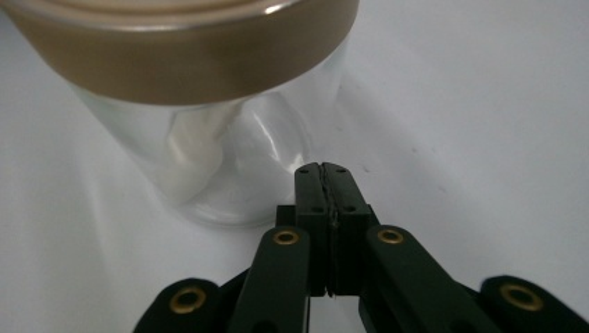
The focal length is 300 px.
Q: From the spot at pixel (347, 196), how far is the spot at pixel (63, 200)? [centimeters] Just the number.
A: 12.3
Q: Which lies at a shorter distance from the camera: the spot at pixel (388, 49) or the spot at pixel (342, 305)?
A: spot at pixel (342, 305)
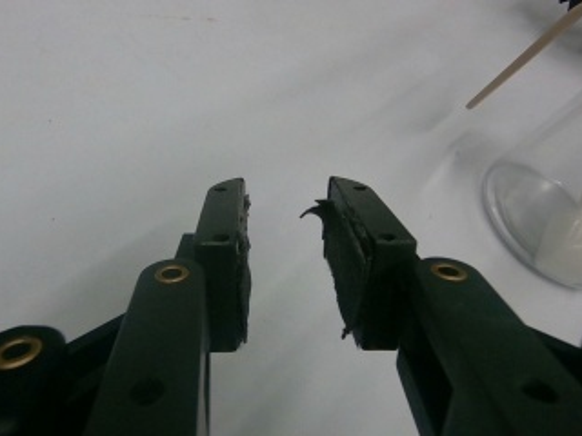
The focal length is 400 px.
Q: From the spot at pixel (377, 302), how far is the spot at pixel (166, 204)? [centimeters] Just the number.
A: 10.4
Q: Which lies at a shorter distance from the camera: the spot at pixel (419, 117) or the spot at pixel (2, 138)?
A: spot at pixel (2, 138)
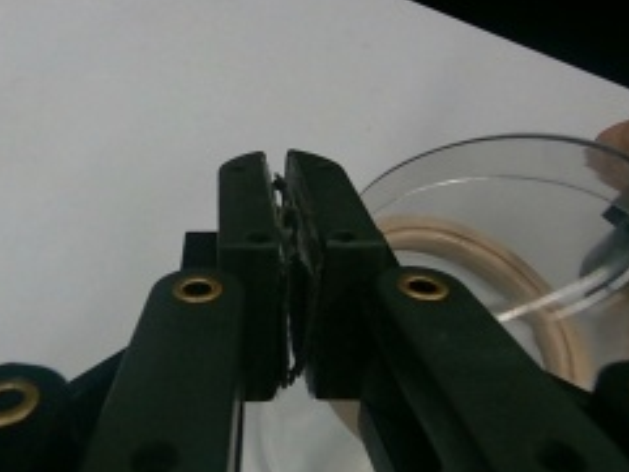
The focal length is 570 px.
Q: From the spot at pixel (351, 121), how far is the spot at pixel (251, 181)? [centimeters] Just the number.
A: 28.2
Q: Which lies at a shorter distance from the camera: the spot at pixel (450, 368) or the spot at pixel (351, 121)?
A: spot at pixel (450, 368)
